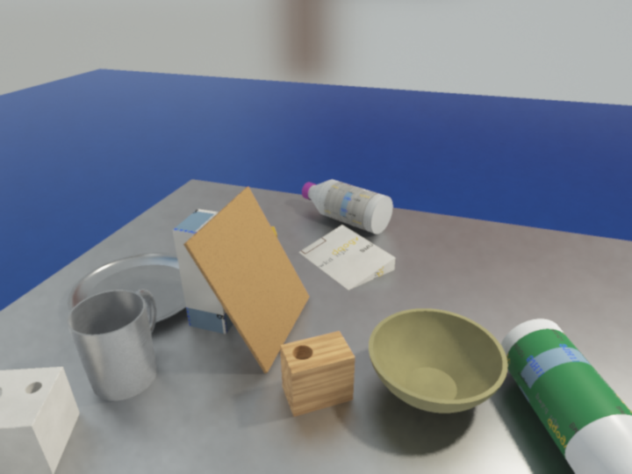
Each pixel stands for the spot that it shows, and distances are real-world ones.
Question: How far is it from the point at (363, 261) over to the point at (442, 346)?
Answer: 20.0 centimeters

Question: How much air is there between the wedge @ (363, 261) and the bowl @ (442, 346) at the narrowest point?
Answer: 13.2 centimeters

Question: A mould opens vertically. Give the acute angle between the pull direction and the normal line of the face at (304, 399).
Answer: 90°

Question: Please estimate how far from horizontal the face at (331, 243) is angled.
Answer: 14°

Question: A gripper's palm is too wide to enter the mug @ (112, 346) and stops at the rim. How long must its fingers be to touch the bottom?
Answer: 8.2 centimeters

